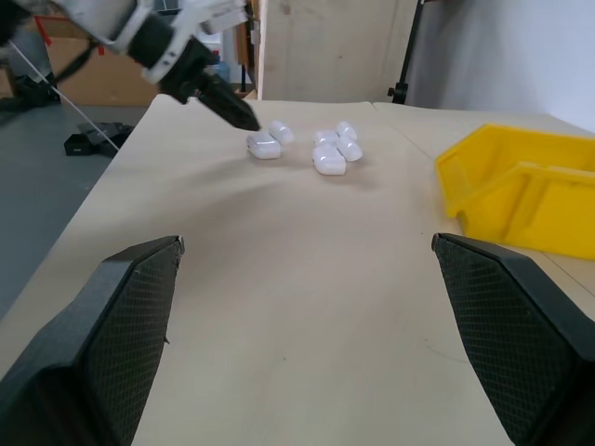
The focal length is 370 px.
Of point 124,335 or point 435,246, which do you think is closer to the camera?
point 124,335

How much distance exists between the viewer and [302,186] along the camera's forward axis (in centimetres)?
39.6

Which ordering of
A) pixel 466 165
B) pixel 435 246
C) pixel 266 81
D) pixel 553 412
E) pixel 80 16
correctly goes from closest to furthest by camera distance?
pixel 553 412, pixel 435 246, pixel 80 16, pixel 466 165, pixel 266 81

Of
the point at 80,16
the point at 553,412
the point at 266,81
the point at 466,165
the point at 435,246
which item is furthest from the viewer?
the point at 266,81

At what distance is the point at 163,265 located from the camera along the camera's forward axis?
0.087m

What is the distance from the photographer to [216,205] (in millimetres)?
345

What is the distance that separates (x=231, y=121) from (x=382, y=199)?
183mm

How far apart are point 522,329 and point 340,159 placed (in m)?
0.360

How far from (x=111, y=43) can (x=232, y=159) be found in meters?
0.174

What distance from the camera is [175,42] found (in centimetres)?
31.7

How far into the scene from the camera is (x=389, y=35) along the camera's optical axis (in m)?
1.130

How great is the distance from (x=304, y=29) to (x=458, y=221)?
959 mm

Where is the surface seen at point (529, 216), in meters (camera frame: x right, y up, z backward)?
(0.207, 0.007, -0.316)

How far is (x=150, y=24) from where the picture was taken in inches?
12.10

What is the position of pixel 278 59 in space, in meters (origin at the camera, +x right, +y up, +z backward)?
(-0.042, 0.518, -1.149)

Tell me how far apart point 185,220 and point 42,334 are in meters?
0.264

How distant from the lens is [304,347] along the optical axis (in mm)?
216

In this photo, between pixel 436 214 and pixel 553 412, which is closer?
pixel 553 412

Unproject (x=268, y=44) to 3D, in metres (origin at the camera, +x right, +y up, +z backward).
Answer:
(-0.072, 0.549, -1.116)

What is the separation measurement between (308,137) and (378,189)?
0.528 feet

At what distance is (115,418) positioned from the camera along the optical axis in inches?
2.46

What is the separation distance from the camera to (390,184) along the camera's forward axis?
418 millimetres
